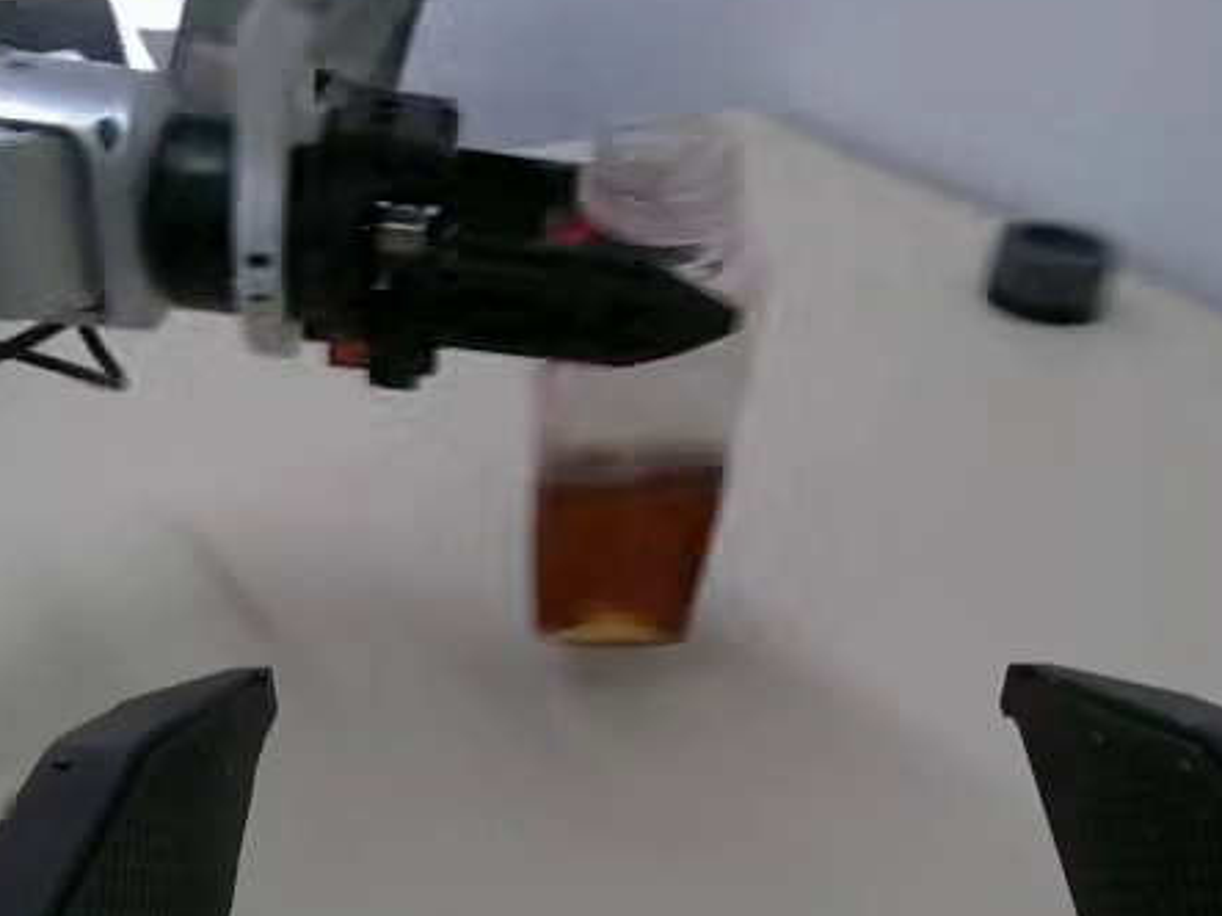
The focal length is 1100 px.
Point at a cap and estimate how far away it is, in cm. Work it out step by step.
Pixel: (1052, 269)
Edges: (997, 258), (1103, 288)
Size in pixels = √((1103 - 997)² + (288 - 258)²) = 110 px
Physical size ≈ 6.1 cm
Depth = focal length · physical size / size in pixels = 1100 · 6.1 / 110 = 61.0 cm
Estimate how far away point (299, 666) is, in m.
0.381
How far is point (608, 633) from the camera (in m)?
0.370
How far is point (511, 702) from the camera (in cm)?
36.9
